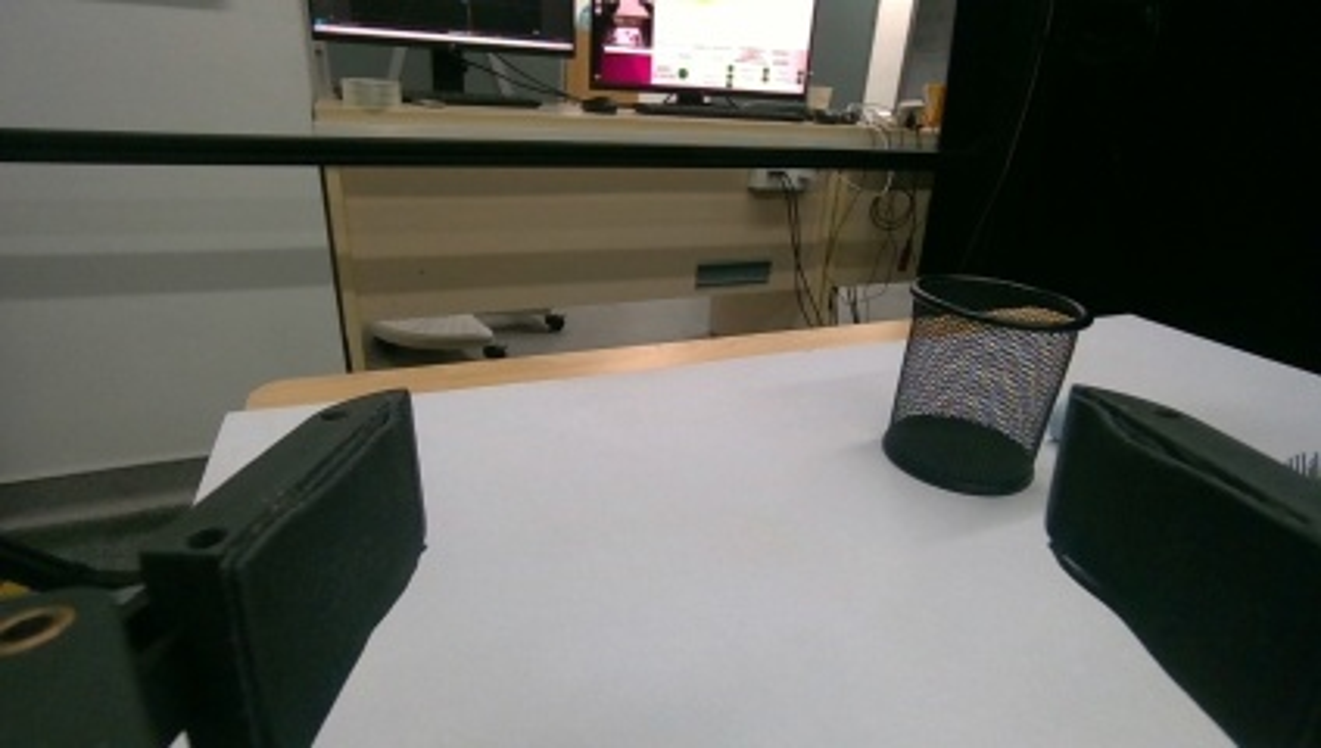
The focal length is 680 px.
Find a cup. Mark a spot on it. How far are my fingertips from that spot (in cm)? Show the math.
Where the fingertips would meet: at (718, 418), depth ≈ 11.4 cm
Cup: at (992, 335), depth ≈ 32.7 cm
Forward = object depth - fingertip depth = 32.7 - 11.4 = 21.3 cm
Right of the fingertips ≈ 15.1 cm
Down from the fingertips ≈ -2.6 cm
Total distance = √(forward² + right² + down²) = √(21.3² + 15.1² + (-2.6)²) = 26.2 cm
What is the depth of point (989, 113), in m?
1.42
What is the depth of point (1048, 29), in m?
1.32
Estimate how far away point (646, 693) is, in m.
0.23
